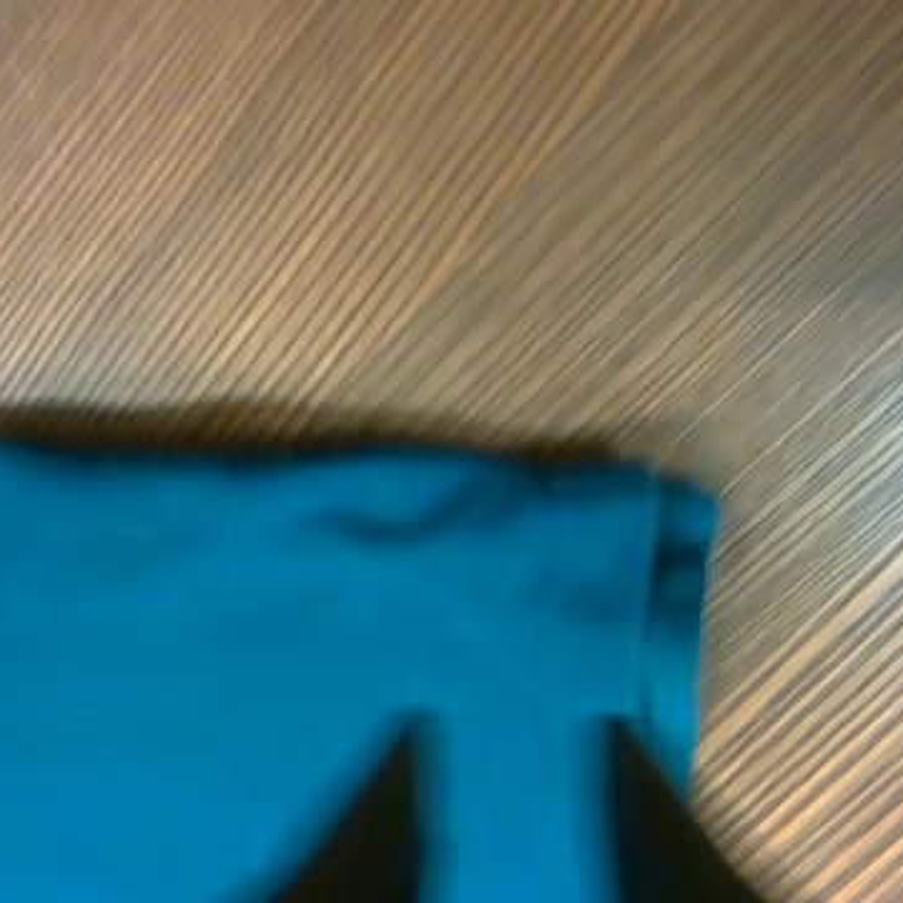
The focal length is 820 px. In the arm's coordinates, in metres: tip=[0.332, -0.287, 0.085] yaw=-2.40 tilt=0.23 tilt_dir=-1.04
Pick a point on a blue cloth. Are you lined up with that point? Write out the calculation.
Blue cloth: pixel (91, 655)
Spot straight below the gripper: (514, 517)
Error right in the picture ~ -0.101 m
Error up in the picture ~ -0.035 m
Picture right, in the arm's axes = (cos(yaw), sin(yaw)) = (cos(-2.40), sin(-2.40)) = (-0.737, -0.675)
Picture up, in the arm's axes = (-sin(yaw), cos(yaw)) = (0.675, -0.737)
Move = error right * picture right + error up * picture up = -0.101 * (-0.737, -0.675) + (-0.035) * (0.675, -0.737) = (0.051, 0.094) m
Target = tip + move = (0.332, -0.287) + (0.051, 0.094) = (0.383, -0.193) m
Length of the move = sqrt(0.051**2 + 0.094**2) = 0.107 m
Lined up (within 0.02 m)? 0.107 >= 0.02, so no
